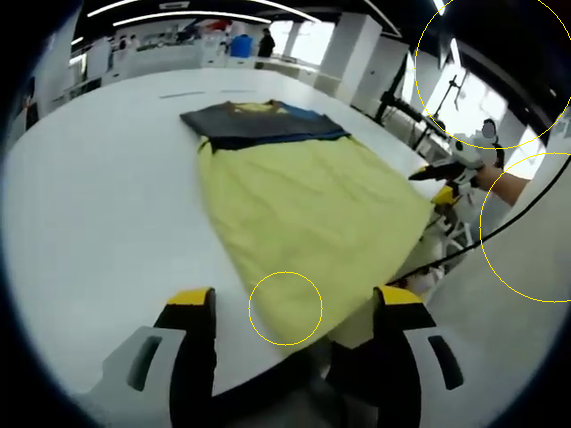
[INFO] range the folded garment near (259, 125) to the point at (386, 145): 37.0 centimeters
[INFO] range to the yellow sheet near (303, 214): 19.8 centimeters
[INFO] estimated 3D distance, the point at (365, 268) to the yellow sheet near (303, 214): 8.5 centimeters
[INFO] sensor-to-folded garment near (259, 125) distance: 31.5 centimeters
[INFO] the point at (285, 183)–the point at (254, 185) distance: 3.9 centimeters
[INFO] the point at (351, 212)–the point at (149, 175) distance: 25.2 centimeters
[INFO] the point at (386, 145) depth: 47.6 centimeters
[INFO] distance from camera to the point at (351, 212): 22.3 centimeters
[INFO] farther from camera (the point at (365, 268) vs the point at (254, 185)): the point at (254, 185)
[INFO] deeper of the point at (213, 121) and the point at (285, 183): the point at (213, 121)
